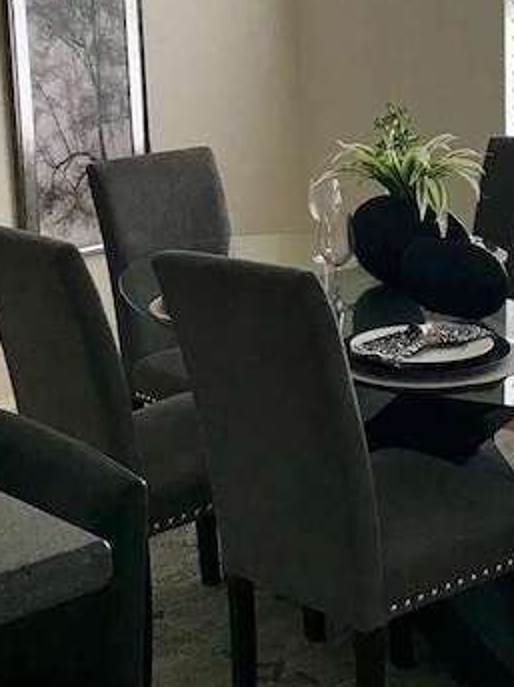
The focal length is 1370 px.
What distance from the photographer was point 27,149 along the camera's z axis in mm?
4590

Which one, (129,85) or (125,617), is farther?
(129,85)

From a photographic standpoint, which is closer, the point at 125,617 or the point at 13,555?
the point at 13,555

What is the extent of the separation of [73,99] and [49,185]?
31cm

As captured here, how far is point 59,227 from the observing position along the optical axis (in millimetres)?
4741

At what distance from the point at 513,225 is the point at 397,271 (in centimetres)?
81

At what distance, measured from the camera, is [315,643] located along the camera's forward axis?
10.1 ft

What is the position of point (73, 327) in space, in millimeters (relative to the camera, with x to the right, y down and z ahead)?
(-344, -33, 2609)

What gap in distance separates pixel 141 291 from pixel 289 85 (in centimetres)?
244

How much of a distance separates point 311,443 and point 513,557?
18.8 inches

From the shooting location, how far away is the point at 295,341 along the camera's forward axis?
7.26 ft

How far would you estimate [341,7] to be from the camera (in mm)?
5208

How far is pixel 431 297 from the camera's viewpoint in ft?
9.25

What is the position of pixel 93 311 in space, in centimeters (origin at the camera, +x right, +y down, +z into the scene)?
(-30, -6, 258)

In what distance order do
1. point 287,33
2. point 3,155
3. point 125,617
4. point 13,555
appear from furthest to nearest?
point 287,33 → point 3,155 → point 125,617 → point 13,555

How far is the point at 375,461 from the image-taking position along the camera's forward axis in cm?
273

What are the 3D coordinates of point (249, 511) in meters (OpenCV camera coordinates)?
(-0.01, 0.30, 2.50)

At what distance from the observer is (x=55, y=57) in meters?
4.62

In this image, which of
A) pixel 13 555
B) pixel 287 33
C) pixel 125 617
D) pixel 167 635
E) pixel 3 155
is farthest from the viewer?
pixel 287 33

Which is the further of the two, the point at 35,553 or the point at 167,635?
the point at 167,635

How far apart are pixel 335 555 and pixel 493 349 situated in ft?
1.69

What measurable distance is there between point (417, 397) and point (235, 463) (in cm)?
34

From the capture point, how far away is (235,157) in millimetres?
5281
